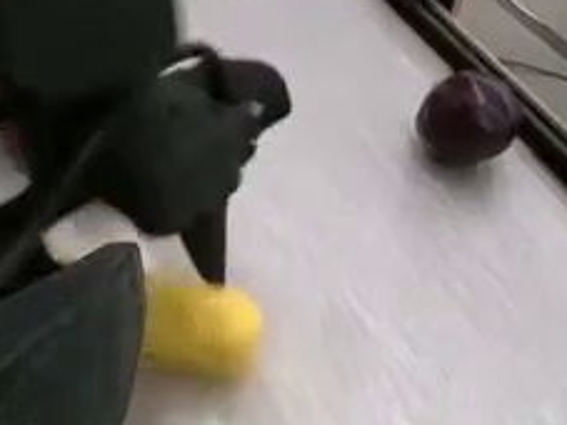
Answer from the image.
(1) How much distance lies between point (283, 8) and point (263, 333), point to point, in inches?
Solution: 13.3 in
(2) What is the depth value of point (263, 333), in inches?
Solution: 17.0 in
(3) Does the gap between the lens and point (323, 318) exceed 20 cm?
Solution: Yes
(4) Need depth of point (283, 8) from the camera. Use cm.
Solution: 67.5 cm
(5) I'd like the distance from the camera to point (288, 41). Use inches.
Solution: 25.2 in
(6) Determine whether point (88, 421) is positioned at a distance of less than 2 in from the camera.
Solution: No
